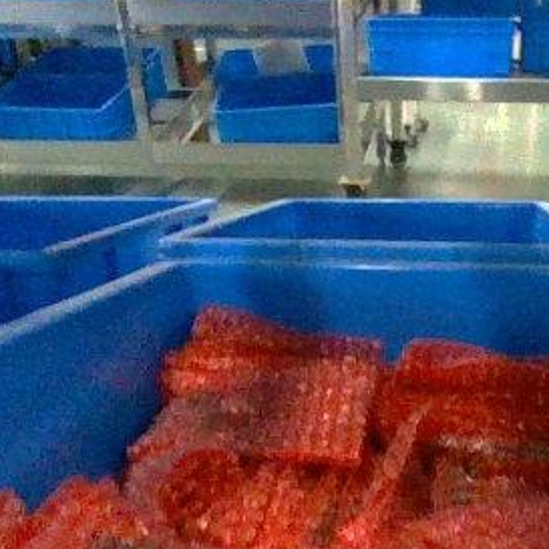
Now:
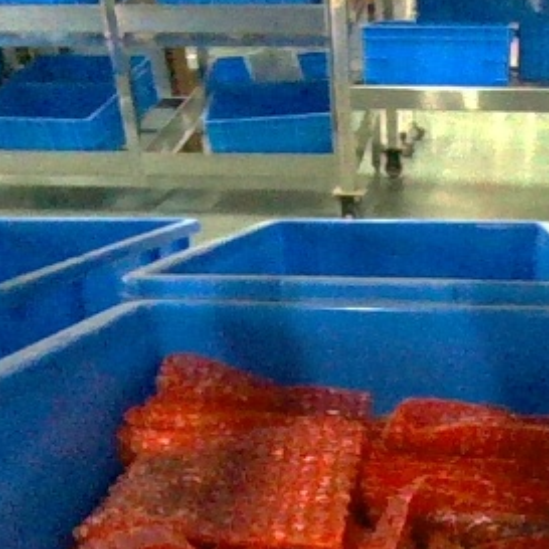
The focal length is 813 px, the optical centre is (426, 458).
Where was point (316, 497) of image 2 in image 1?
[337, 420]
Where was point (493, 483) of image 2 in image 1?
[491, 413]
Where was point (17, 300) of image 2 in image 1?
[60, 263]
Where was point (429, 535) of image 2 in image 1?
[434, 458]
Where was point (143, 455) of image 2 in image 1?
[183, 391]
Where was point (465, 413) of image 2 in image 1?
[466, 353]
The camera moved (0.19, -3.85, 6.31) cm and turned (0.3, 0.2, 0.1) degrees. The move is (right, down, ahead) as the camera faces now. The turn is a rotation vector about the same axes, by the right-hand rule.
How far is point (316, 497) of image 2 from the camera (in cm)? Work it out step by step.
Same point in image 1: (337, 420)
Lens distortion: small
Corrected for the turn = (337, 420) rotated by (-0.3, -0.2, -0.1) degrees = (334, 424)
Shift in y = 424 − 497 = -73 px
Pixels from centre = 424 − 458 = -34 px
Depth = (focal length × move down − pixels from centre × move ahead) / shift = (813 × (-3.85) − (-34) × 6.31) / (-73) = (-3130.05 − (-214.54)) / (-73) = -2915.51 / (-73) = 39.9 cm
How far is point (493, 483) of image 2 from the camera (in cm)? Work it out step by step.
Same point in image 1: (491, 413)
Lens distortion: small
Corrected for the turn = (491, 413) rotated by (-0.3, -0.2, -0.1) degrees = (488, 417)
Shift in y = 417 − 483 = -66 px
Pixels from centre = 417 − 458 = -41 px
Depth = (focal length × move down − pixels from centre × move ahead) / shift = (813 × (-3.85) − (-41) × 6.31) / (-66) = (-3130.05 − (-258.71)) / (-66) = -2871.34 / (-66) = 43.5 cm
